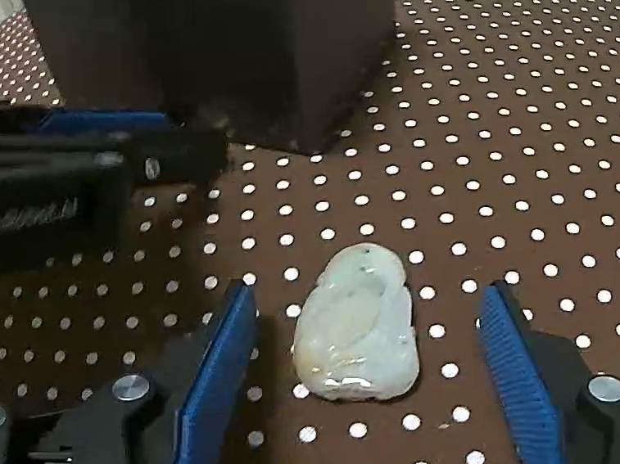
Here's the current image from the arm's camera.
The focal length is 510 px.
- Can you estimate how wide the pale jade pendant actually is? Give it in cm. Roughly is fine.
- 3 cm
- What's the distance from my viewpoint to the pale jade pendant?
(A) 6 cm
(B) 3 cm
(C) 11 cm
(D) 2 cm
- (C)
